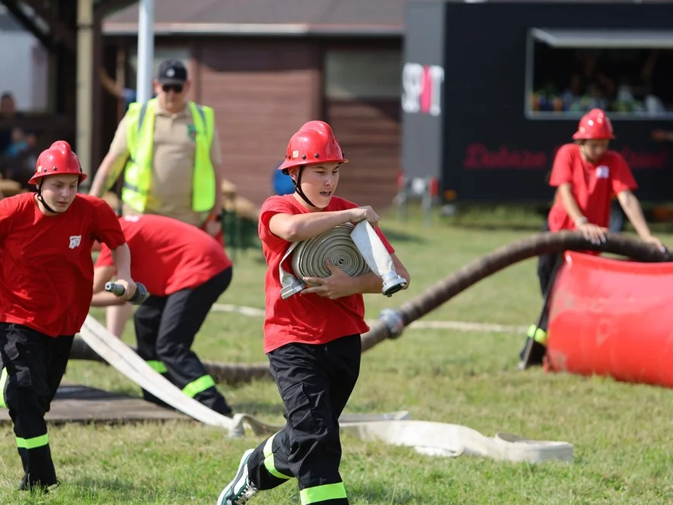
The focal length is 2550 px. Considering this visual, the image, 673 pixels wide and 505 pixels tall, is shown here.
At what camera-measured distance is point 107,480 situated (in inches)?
491

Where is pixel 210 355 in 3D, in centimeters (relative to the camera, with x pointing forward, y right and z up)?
(2020, -99, -81)

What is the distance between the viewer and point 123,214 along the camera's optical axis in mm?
18414

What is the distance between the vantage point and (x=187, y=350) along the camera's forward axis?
15.6m

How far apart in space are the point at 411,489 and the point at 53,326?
191cm

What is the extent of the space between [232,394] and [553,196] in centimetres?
2415

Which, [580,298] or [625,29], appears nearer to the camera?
[580,298]

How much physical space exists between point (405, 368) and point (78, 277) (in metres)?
7.44

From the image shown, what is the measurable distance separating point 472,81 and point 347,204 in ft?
97.9

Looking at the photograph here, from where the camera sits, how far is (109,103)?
1970 inches

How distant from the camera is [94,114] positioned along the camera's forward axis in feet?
99.2

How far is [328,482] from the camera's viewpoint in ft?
32.9

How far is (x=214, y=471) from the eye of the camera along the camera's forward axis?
1293cm

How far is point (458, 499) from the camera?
1212 centimetres

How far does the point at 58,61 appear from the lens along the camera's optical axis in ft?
126

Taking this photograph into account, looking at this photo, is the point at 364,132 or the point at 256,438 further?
the point at 364,132

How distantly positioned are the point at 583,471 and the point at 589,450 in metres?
1.17

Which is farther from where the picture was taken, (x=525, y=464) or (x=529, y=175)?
(x=529, y=175)

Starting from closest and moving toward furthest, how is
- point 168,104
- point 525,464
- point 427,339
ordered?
point 525,464
point 168,104
point 427,339

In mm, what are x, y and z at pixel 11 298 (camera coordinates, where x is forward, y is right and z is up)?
(12071, -1539, -217)

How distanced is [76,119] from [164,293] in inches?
710

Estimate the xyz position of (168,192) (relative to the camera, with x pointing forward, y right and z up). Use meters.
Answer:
(17.85, -1.17, 0.42)

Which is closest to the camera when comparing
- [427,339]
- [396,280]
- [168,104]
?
[396,280]
